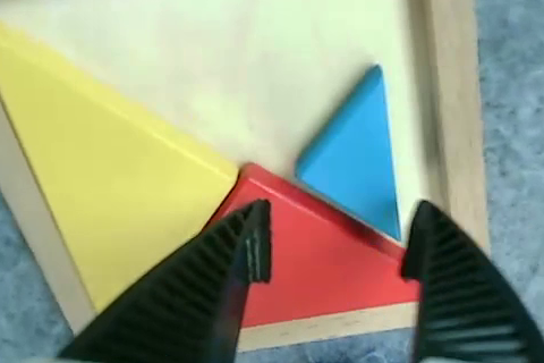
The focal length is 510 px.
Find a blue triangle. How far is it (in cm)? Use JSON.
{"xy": [356, 155], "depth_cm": 12.7}
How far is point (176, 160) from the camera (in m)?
0.125
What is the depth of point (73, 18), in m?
0.119
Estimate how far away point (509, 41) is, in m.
0.124
